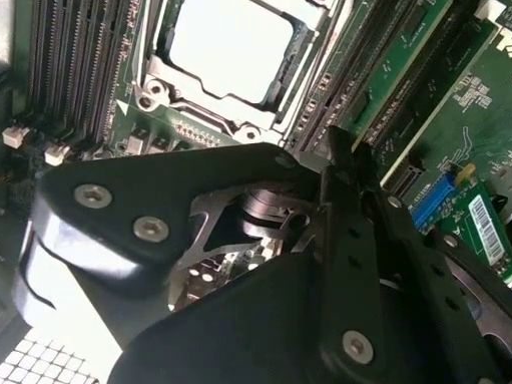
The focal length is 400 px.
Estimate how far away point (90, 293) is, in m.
0.07
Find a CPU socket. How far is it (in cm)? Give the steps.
Pixel: (253, 14)
Endpoints: (157, 17), (332, 51)
Size in the image = sqrt((332 - 157)^2 + (51 - 17)^2) = 178 px
Real size: about 7.2 cm
Depth = focal length * real size / size in the image = 400 * 7.2 / 178 = 16.2 cm
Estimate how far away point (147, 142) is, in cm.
19.7
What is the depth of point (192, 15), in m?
0.15
